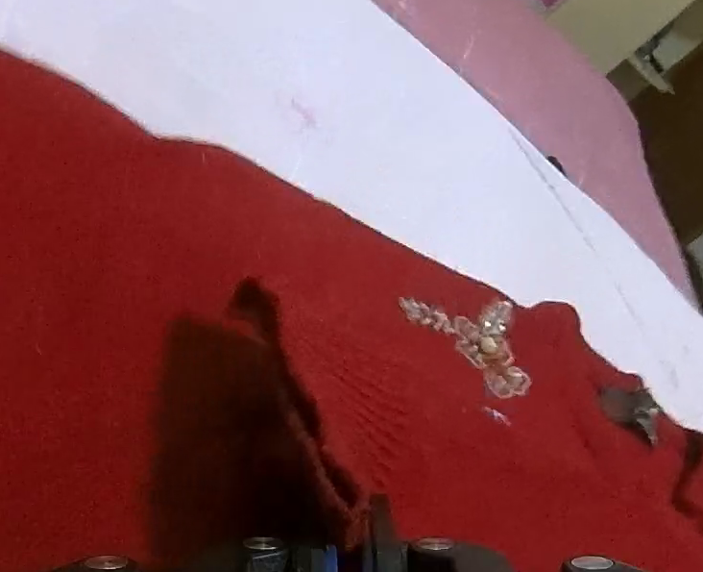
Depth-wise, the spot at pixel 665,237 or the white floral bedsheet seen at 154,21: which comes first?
The white floral bedsheet seen at 154,21.
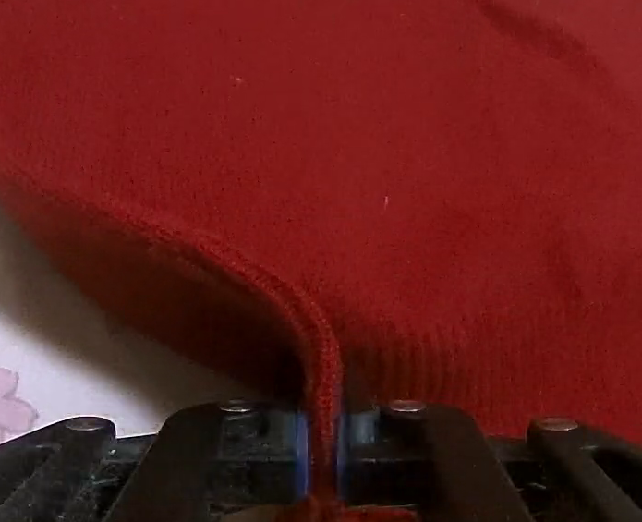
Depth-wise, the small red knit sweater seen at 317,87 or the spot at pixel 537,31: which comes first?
The small red knit sweater seen at 317,87.
